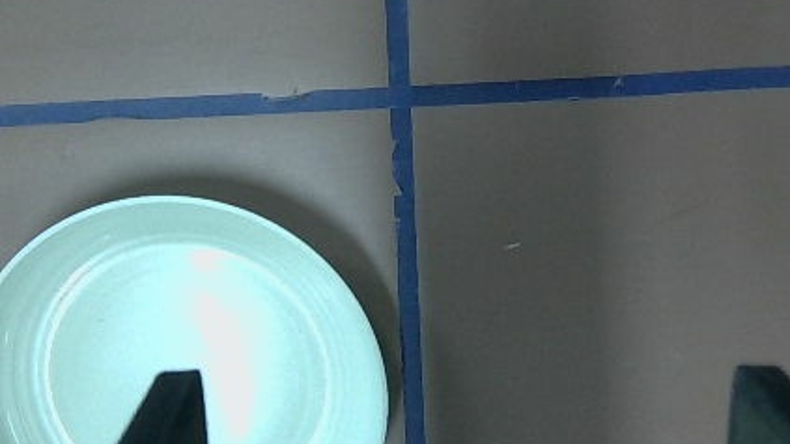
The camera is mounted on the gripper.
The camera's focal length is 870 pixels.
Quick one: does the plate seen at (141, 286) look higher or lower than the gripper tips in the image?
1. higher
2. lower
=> 1
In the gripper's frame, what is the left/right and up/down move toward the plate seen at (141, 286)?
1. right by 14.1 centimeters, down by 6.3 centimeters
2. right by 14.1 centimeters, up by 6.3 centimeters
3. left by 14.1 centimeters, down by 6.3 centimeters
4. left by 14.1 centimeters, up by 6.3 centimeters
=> 3
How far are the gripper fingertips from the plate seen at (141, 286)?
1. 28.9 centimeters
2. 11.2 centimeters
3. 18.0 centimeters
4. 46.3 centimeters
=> 1
